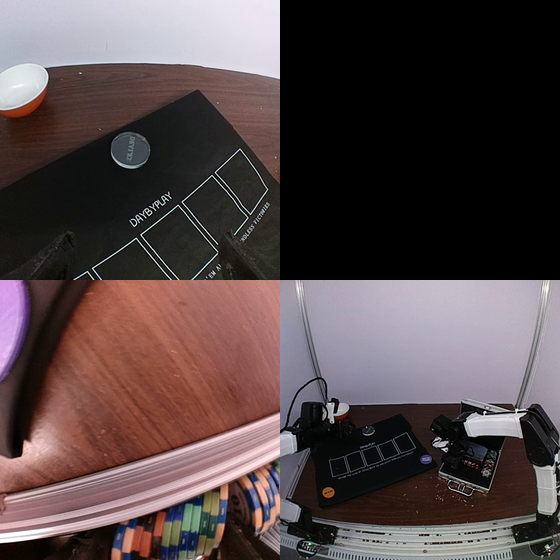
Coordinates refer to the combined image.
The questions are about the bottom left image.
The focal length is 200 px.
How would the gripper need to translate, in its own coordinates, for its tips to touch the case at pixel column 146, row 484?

left: 0.3 inches / up: 1.3 inches / back: 0.2 inches

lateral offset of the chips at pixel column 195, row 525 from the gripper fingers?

right: 0.5 inches

